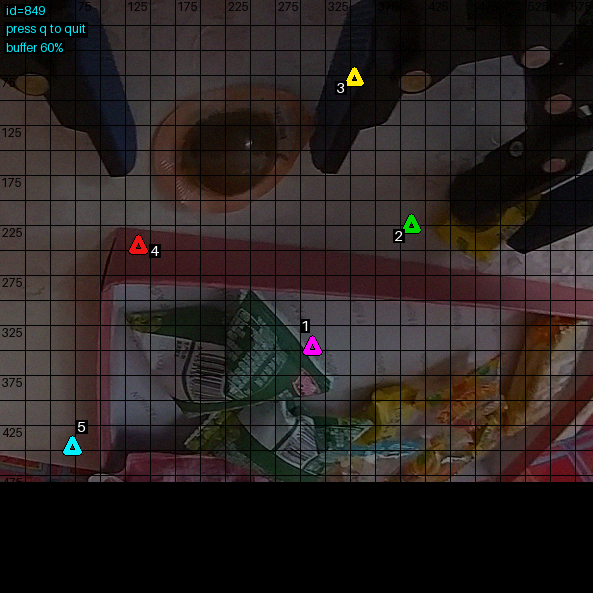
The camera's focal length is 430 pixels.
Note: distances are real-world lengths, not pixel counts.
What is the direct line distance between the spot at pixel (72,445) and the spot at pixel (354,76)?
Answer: around 222 mm
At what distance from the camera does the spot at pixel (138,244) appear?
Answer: around 125 mm
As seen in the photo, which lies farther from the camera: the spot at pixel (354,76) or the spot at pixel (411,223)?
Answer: the spot at pixel (411,223)
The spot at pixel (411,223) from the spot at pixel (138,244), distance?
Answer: around 97 mm
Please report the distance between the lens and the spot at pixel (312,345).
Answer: around 178 mm
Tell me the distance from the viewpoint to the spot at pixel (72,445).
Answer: around 189 mm
